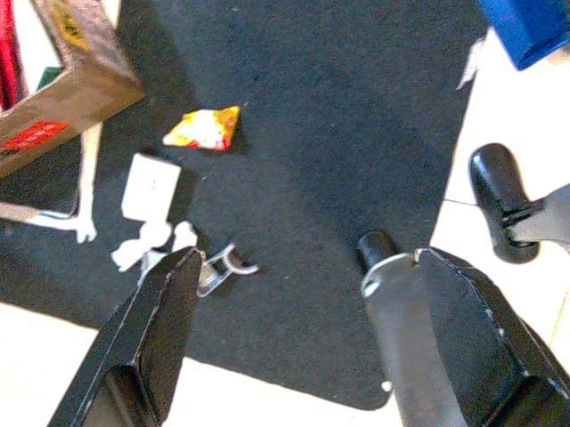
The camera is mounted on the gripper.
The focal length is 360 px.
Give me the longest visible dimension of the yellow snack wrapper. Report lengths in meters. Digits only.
0.10
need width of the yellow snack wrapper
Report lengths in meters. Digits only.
0.06
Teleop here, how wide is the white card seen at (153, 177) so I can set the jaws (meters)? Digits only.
0.08
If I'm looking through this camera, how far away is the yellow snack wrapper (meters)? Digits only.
0.59
